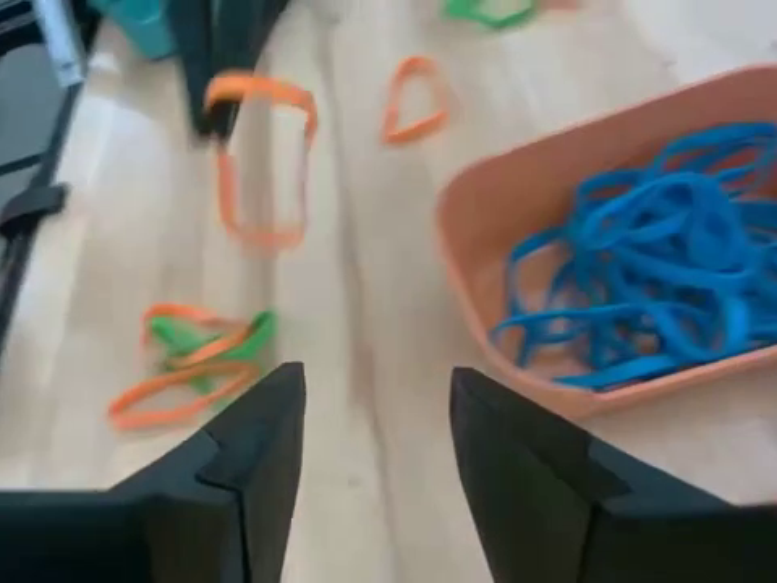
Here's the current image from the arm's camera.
In the gripper's forward direction, the gap from the tips to the small orange plastic basket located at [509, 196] measures 133 millimeters.
Relative to where the jaws point in the wrist view, the small orange plastic basket is 15 millimeters up.
The lateral correction needed for the small orange plastic basket is to the right.
